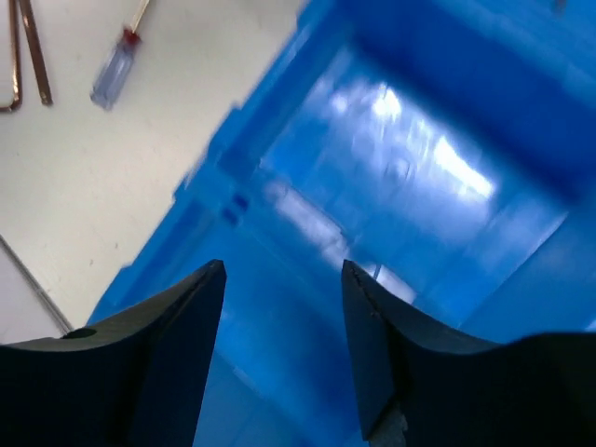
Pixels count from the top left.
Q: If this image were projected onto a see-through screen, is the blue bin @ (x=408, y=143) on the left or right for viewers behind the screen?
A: left
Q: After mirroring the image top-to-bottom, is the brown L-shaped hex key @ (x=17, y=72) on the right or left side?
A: left
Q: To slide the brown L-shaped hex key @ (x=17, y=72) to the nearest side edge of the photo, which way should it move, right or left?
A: left
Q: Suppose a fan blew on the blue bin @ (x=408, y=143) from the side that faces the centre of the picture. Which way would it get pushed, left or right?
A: right
